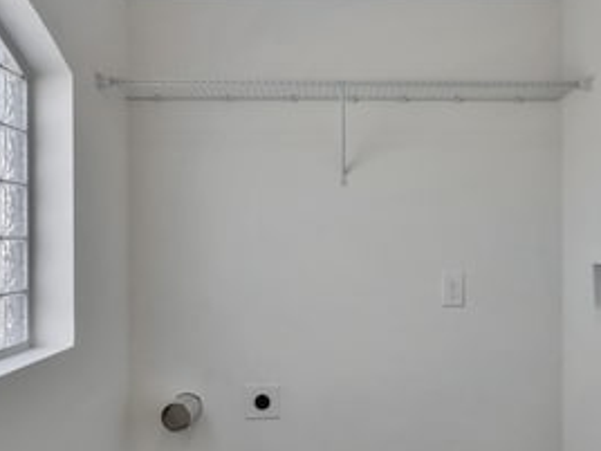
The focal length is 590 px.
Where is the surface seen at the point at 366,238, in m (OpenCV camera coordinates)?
(0.26, 0.05, 2.23)

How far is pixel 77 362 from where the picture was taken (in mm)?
1882

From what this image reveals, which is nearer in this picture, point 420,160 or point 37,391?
point 37,391

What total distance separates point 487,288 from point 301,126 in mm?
932

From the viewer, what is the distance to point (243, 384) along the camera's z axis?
7.47ft

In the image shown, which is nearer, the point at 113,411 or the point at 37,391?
the point at 37,391

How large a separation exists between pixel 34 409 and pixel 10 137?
0.76m

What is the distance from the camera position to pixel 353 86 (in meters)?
2.21

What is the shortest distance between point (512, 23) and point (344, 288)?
1196 millimetres

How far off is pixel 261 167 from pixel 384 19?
28.7 inches

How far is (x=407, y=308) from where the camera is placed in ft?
7.28

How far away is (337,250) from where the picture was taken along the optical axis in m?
2.24

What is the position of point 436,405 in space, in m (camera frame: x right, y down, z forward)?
(0.53, 0.69, 2.20)

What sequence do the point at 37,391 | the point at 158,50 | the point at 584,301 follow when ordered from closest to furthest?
the point at 37,391 → the point at 584,301 → the point at 158,50

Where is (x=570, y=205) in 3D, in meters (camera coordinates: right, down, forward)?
(1.00, -0.07, 2.08)

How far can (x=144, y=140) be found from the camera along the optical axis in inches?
91.3

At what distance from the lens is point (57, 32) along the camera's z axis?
180cm

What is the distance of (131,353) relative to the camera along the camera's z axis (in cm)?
231

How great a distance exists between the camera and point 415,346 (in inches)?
87.2

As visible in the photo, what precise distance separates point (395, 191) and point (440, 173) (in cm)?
18

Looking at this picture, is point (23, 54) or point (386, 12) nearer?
point (23, 54)

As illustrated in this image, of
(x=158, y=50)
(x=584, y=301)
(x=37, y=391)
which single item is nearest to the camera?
(x=37, y=391)

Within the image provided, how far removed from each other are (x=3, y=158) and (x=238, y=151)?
79 centimetres
